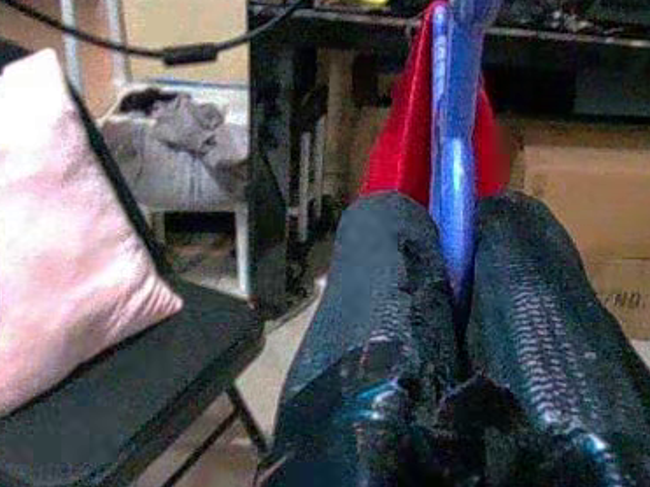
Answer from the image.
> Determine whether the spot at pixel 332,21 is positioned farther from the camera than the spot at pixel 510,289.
Yes.
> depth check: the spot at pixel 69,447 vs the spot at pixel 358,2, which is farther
The spot at pixel 358,2.
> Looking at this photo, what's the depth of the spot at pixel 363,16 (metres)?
Roughly 1.145 m.
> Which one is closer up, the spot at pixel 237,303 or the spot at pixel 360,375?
The spot at pixel 360,375.
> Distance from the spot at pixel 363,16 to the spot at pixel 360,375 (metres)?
Roughly 1.151 m.
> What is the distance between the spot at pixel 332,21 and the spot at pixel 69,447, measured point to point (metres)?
Roughly 0.727 m.
